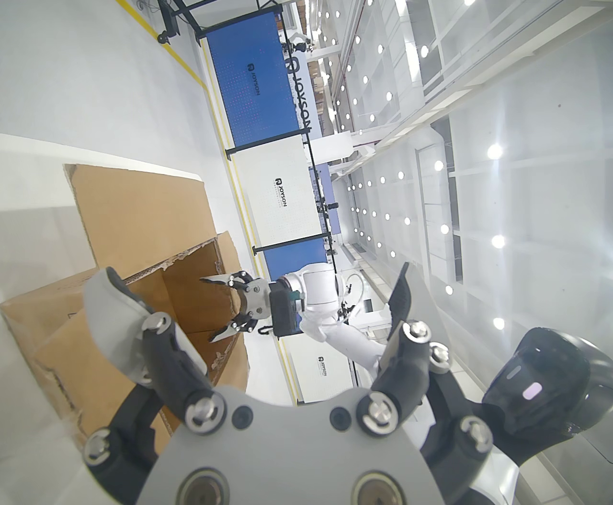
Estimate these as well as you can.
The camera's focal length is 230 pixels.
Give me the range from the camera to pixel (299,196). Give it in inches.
122.7 inches

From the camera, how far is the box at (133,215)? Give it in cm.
25.5 centimeters

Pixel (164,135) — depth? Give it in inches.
67.4 inches

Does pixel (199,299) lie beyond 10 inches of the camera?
yes

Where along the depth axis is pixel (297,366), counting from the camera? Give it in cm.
375.4 centimeters

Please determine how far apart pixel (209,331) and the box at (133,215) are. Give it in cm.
37.7 centimeters

